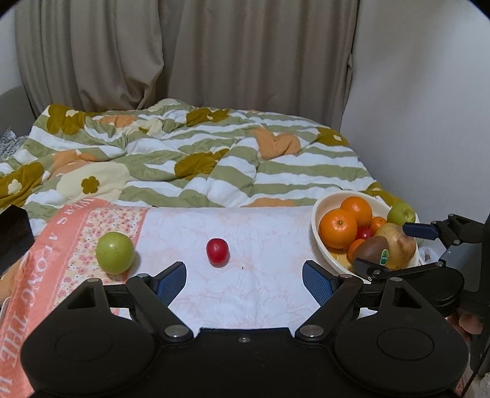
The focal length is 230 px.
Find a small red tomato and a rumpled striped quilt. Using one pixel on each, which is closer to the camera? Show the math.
Small red tomato: pixel (217, 251), depth ≈ 29.1 cm
Rumpled striped quilt: pixel (198, 159), depth ≈ 76.3 cm
Depths: 29.1 < 76.3
Closer: small red tomato
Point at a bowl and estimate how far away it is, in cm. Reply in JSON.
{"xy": [315, 214], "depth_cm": 33.8}
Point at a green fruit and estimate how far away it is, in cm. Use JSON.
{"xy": [115, 252], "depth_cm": 24.6}
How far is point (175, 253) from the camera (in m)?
0.304
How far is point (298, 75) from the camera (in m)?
1.213
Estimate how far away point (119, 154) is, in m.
0.807
